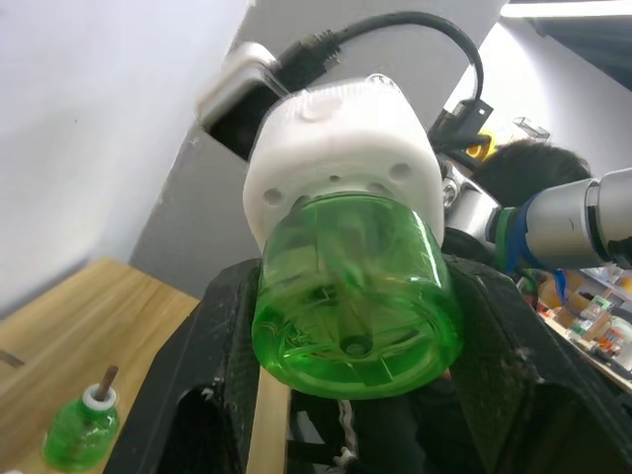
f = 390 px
Estimate how far point 199,100 lies from point 16,284 in the physical scene. (Unit: mm) Answer: 309 mm
depth of point 199,100
(Unit: mm) Answer: 169 mm
Determine the additional camera distance of point 175,197 over point 16,284. (Unit: mm) Answer: 347 mm
Measure the straight-line distance from point 334,300 to point 175,197. (Unit: mm) Answer: 684 mm
does point 280,337 exceed 36 mm in distance from the camera
Write 1 for yes and 0 for no. Answer: 1
Give me the depth of point 337,301. (Unit: mm) Answer: 72 mm
please estimate depth for point 334,300
(Unit: mm) Answer: 71 mm
What's the length of the vector from point 337,301 to point 261,289? (Unit: mm) Answer: 16 mm
